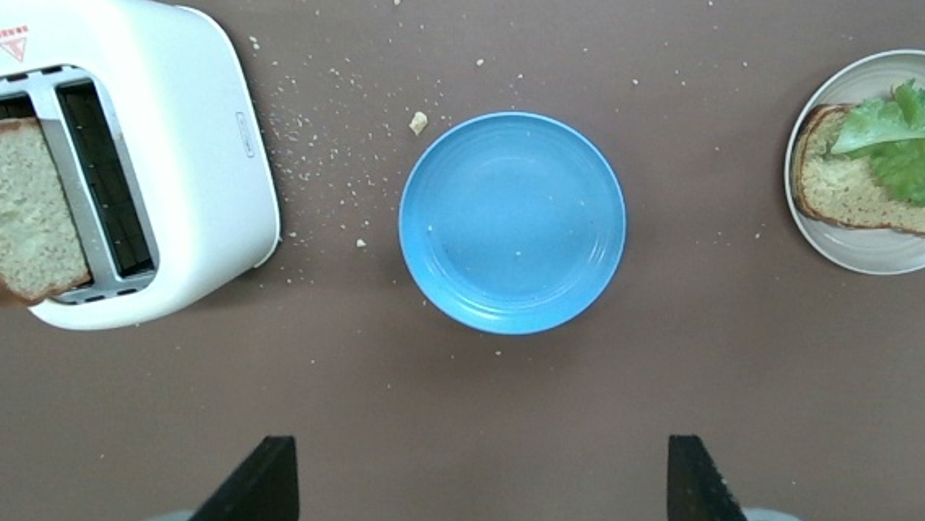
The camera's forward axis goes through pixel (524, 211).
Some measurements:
Find the bread slice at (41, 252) in the camera frame (x forward, y left, z up) and report its coordinates in centimeters.
37.9, 29.4, -2.5
Identify the toaster and give its position relative to the camera as x, y, z in centimeters, using the axes x forward, y left, z up.
39.0, 24.6, 8.1
